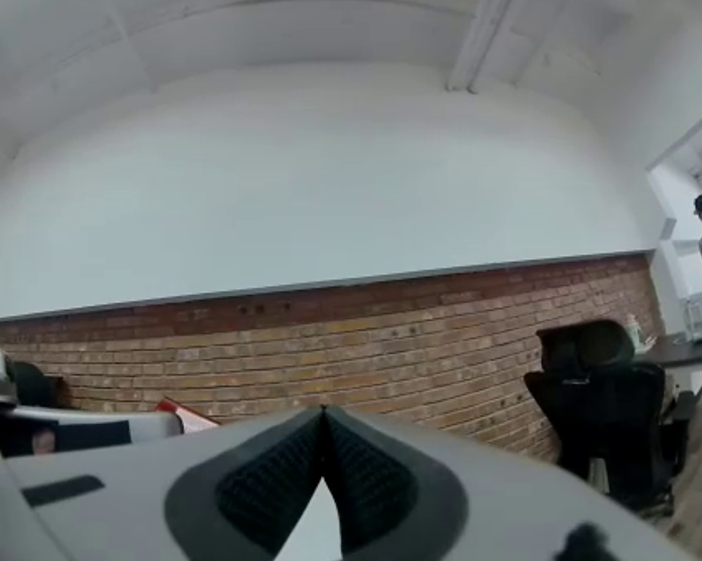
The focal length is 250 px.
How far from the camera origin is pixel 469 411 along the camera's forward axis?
1.02 m

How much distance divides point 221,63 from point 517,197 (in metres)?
2.21

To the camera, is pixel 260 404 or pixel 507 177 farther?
pixel 507 177

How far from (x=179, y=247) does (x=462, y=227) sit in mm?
1312

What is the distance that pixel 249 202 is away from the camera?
105.7 cm

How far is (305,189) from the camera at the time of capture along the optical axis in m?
1.11

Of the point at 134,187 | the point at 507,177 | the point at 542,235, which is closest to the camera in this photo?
the point at 134,187

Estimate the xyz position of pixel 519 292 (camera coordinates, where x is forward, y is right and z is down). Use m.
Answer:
(1.251, 0.919, 0.060)

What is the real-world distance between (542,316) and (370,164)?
48.99 inches

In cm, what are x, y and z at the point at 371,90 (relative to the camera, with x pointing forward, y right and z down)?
(144.9, 16.4, -127.2)

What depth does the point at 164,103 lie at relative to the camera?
124.3cm

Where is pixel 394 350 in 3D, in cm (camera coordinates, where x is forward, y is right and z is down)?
(106.5, 19.4, 30.1)

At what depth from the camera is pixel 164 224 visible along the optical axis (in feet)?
3.19

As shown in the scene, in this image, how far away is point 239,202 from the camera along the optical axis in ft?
3.45

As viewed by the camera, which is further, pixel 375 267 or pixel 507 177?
pixel 507 177

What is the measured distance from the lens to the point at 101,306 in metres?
0.82

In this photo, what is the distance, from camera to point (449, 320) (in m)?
1.14

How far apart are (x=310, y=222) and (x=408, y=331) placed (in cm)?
64.7

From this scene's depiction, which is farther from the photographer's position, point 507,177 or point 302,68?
point 302,68

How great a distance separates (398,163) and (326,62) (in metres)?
1.14

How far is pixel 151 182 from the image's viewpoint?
1.04 m

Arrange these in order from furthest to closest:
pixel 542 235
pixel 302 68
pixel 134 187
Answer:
pixel 302 68
pixel 542 235
pixel 134 187

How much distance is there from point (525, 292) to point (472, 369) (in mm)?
558
